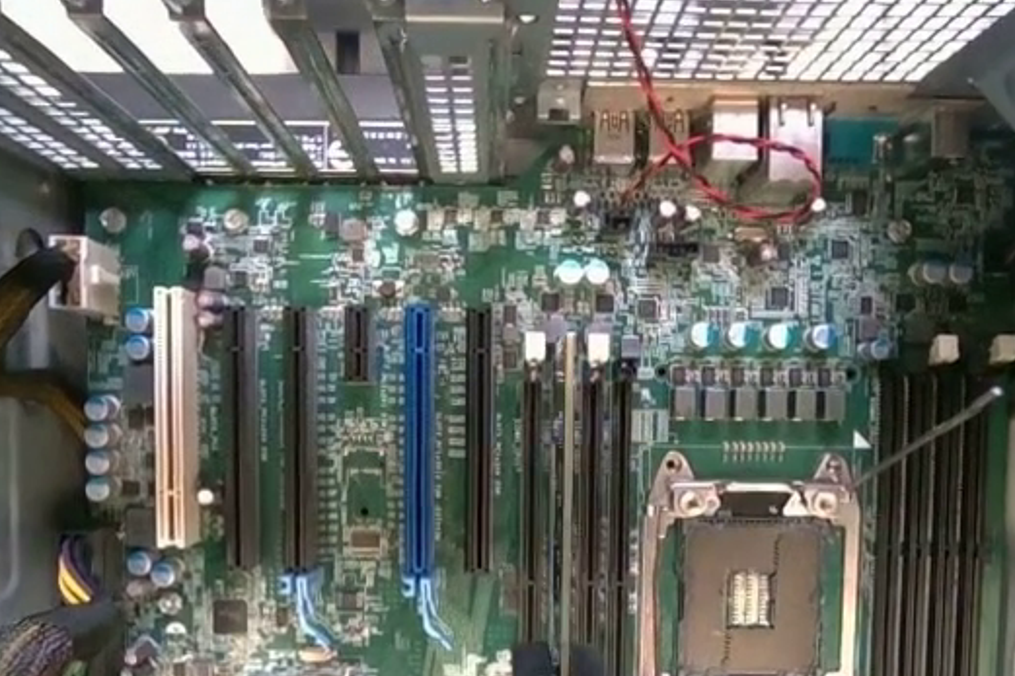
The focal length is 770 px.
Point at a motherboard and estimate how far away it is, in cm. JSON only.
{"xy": [412, 433], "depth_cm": 25.3}
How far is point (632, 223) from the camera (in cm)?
24.5
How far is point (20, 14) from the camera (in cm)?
15.2
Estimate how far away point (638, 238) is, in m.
0.261
